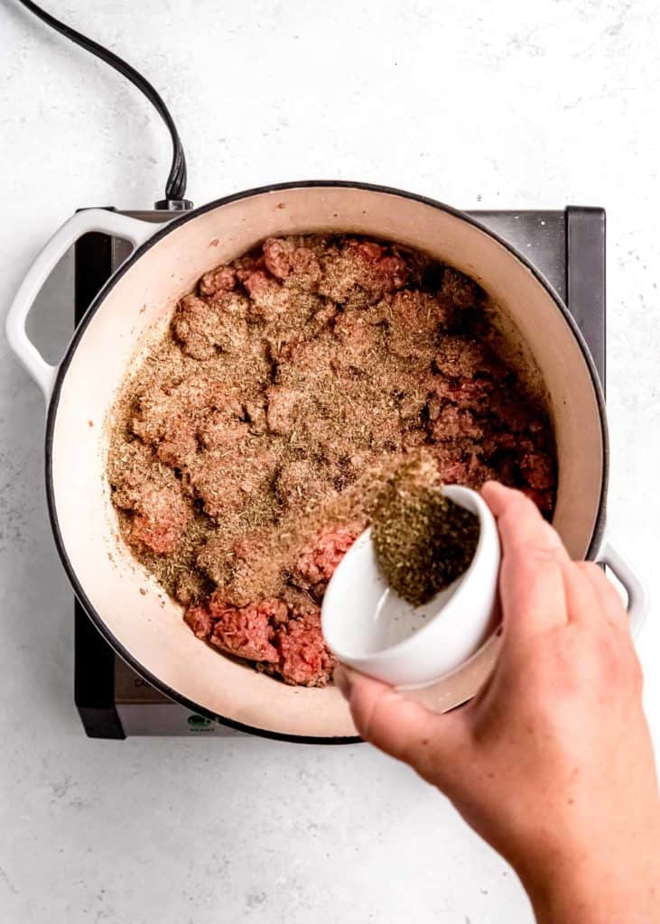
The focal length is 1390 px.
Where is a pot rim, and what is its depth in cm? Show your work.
Pixel: (114, 281)
Opposite edges: (72, 577), (511, 244)
Size in the image = √((511 - 72)² + (577 - 244)²) = 551 px
Real size ≈ 27.0 cm
Depth = focal length × real size / size in the image = 1390 × 27.0 / 551 = 68.1 cm
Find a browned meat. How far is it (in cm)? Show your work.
Pixel: (308, 429)
Opposite edges: (156, 574), (467, 278)
Size in the image = √((467 - 156)² + (574 - 278)²) = 429 px
Real size ≈ 23.6 cm
Depth = focal length × real size / size in the image = 1390 × 23.6 / 429 = 76.5 cm
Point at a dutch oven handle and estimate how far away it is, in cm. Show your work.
Pixel: (43, 272)
Opposite edges: (15, 353), (106, 210)
Size in the image = √((106 - 15)² + (353 - 210)²) = 169 px
Real size ≈ 8.4 cm
Depth = focal length × real size / size in the image = 1390 × 8.4 / 169 = 69.1 cm
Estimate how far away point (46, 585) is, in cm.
84.1
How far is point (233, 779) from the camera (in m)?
0.835
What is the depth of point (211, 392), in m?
0.774
